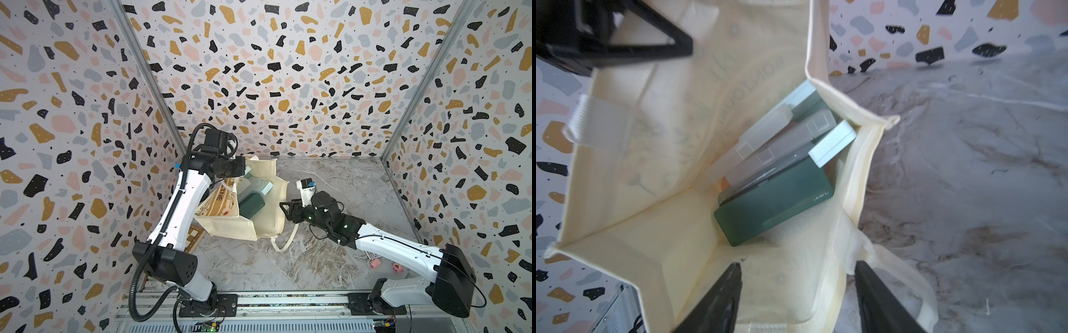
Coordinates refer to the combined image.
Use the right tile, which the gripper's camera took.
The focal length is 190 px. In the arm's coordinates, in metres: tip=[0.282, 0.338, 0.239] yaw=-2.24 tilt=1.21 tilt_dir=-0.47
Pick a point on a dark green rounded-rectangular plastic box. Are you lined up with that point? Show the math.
Dark green rounded-rectangular plastic box: pixel (775, 207)
Where the gripper would land, going straight down: (876, 311)
Gap right in the picture ≈ -0.101 m
Gap up in the picture ≈ 0.114 m
Picture right, in the arm's axes = (cos(yaw), sin(yaw)) = (cos(-2.24), sin(-2.24)) = (-0.620, -0.784)
Picture up, in the arm's axes = (-sin(yaw), cos(yaw)) = (0.784, -0.620)
Move = gap right · picture right + gap up · picture up = -0.101 · (-0.620, -0.784) + 0.114 · (0.784, -0.620) = (0.152, 0.009) m
Goal = tip + move = (0.282, 0.338) + (0.152, 0.009) = (0.434, 0.347) m
Distance to move = √(0.152² + 0.009²) = 0.152 m
Lined up (within 0.02 m)? 0.152 ≥ 0.02, so no
